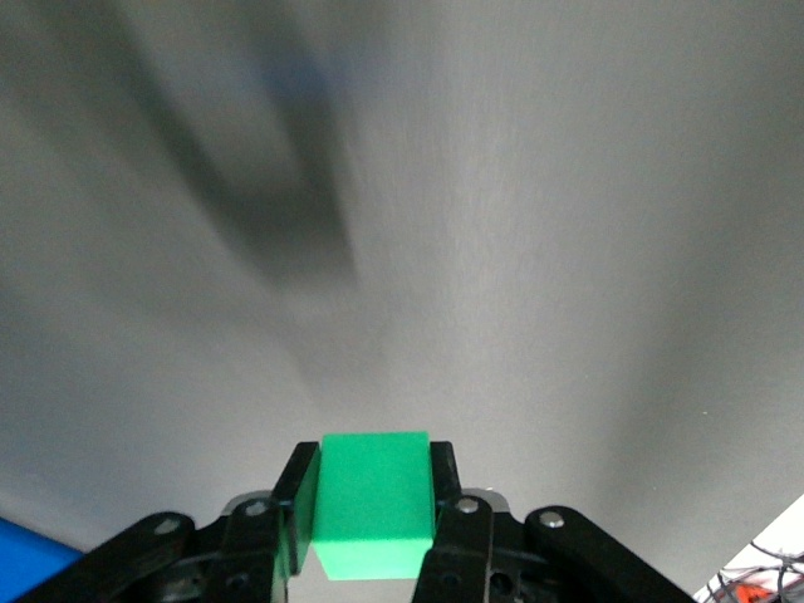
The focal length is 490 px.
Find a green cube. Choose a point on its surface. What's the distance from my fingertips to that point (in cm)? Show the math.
Where the fingertips would meet: at (375, 491), depth ≈ 16.4 cm
Green cube: at (374, 514), depth ≈ 13.9 cm
Ahead = object depth - fingertip depth = 13.9 - 16.4 = -2.5 cm
Right of the fingertips ≈ 0.2 cm
Down from the fingertips ≈ -0.3 cm
Total distance = √(ahead² + right² + down²) = √((-2.5)² + 0.2² + (-0.3)²) = 2.5 cm
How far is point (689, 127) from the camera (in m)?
0.166
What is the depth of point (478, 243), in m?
0.193
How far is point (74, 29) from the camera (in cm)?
12.8
